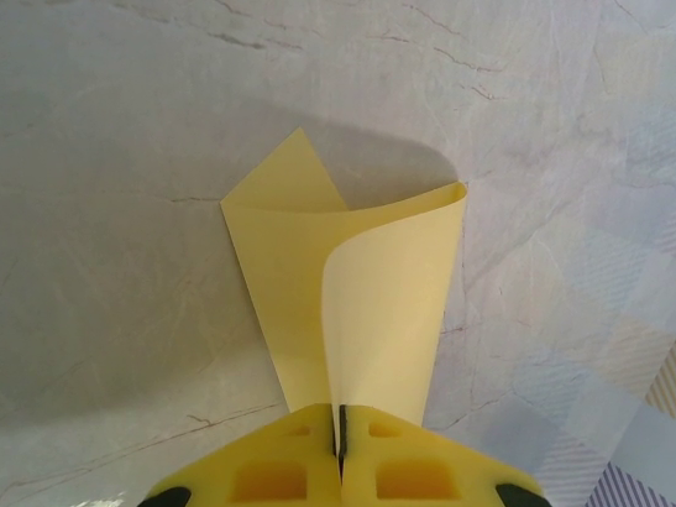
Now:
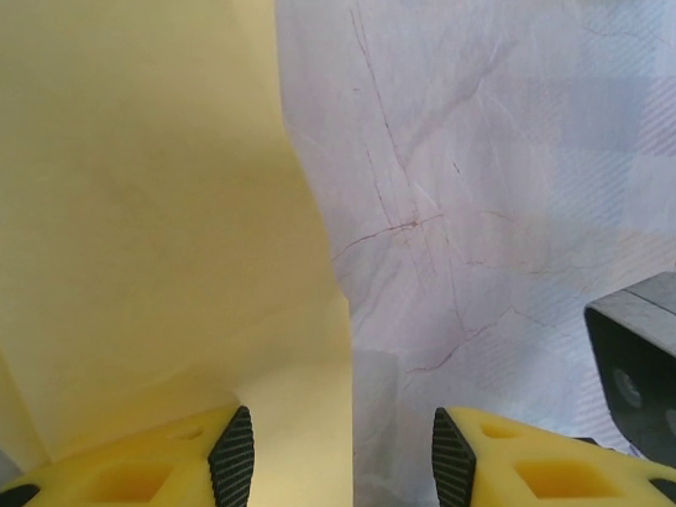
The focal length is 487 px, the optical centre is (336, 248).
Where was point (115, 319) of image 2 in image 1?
[281, 382]
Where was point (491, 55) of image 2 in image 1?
[548, 213]
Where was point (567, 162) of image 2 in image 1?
[586, 283]
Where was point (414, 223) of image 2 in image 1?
[461, 328]
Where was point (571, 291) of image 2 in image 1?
[562, 379]
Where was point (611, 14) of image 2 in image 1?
[652, 171]
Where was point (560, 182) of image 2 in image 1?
[576, 298]
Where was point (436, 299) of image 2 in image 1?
[460, 381]
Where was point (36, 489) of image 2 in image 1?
on the gripper
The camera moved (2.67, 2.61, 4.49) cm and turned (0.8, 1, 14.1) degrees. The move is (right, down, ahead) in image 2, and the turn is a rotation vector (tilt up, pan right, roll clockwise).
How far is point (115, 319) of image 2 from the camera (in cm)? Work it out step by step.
In image 1: (281, 382)
Lens distortion: small
Without the rotation = (281, 382) rotated by (-0.8, -1, -14.1) degrees = (308, 400)
Parallax in x = 308 − 115 = 193 px
Pixels from centre = 308 − 336 = -28 px
Depth = (focal length × move right − pixels from centre × move ahead) / parallax = (487 × 2.67 − (-28) × 4.49) / 193 = (1300.29 − (-125.72)) / 193 = 1426.01 / 193 = 7.4 cm
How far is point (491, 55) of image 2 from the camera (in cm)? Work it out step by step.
In image 1: (548, 213)
Lens distortion: small
Without the rotation = (548, 213) rotated by (-0.8, -1, -14.1) degrees = (524, 171)
Parallax in y = 171 − 55 = 116 px
Pixels from centre = 171 − 248 = -77 px
Depth = (focal length × move down − pixels from centre × move ahead) / parallax = (487 × 2.61 − (-77) × 4.49) / 116 = (1271.07 − (-345.73)) / 116 = 1616.8 / 116 = 13.9 cm
